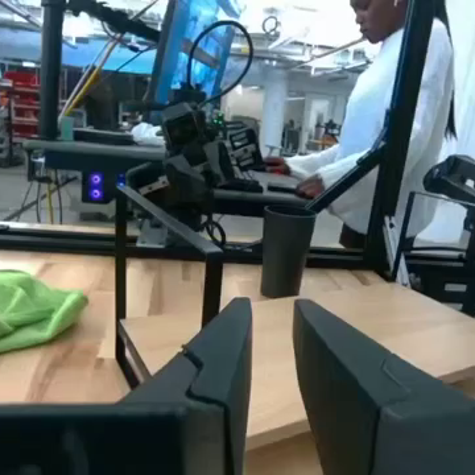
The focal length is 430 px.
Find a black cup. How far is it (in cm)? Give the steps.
Location: (288, 222)
Edge pixels: (263, 251), (307, 253)
Size in pixels = sqrt((307 - 263)**2 + (253 - 251)**2) = 44 px
Actual size ~ 6.4 cm
Distance from the camera = focal length * actual size / size in pixels = 430 * 6.4 / 44 = 62.5 cm
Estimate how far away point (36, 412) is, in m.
0.035
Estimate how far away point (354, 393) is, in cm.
6.6
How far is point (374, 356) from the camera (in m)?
0.072
